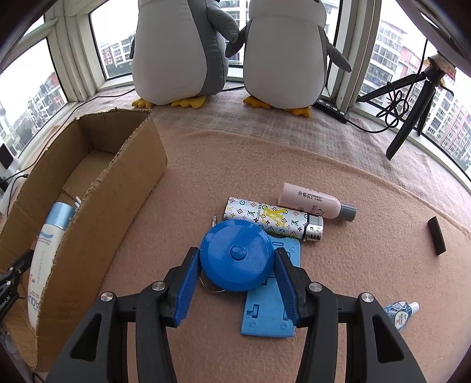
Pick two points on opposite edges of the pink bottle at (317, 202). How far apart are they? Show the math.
Physical span ≈ 1.9 cm
Edges: (314, 215), (321, 192)
Span in pixels = √((321 - 314)² + (215 - 192)²) = 24 px
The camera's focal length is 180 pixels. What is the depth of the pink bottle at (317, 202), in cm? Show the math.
Distance from the camera = focal length × physical span / span in pixels = 180 × 1.9 / 24 = 14.2 cm
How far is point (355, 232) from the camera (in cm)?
14.2
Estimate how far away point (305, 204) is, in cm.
14.0
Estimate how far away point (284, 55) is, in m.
0.17
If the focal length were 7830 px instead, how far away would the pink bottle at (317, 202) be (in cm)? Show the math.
Distance from the camera = focal length × physical span / span in pixels = 7830 × 1.9 / 24 = 619.9 cm
